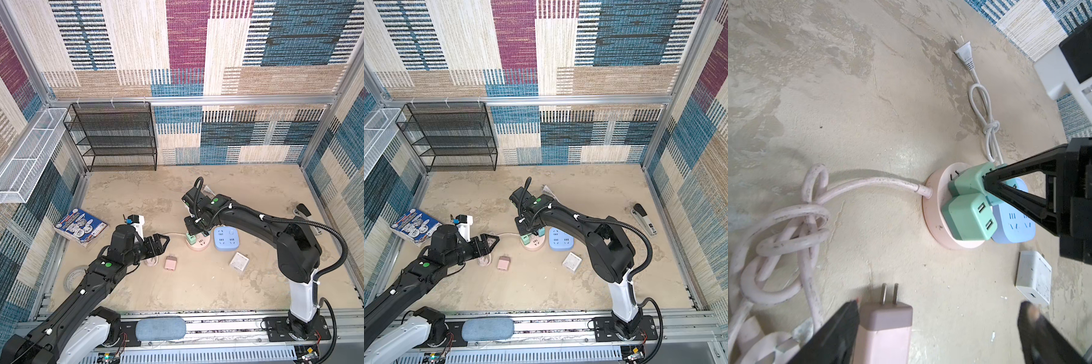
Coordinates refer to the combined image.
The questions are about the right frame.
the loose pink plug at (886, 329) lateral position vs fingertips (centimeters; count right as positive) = -4.0
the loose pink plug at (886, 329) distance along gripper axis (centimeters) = 3.8
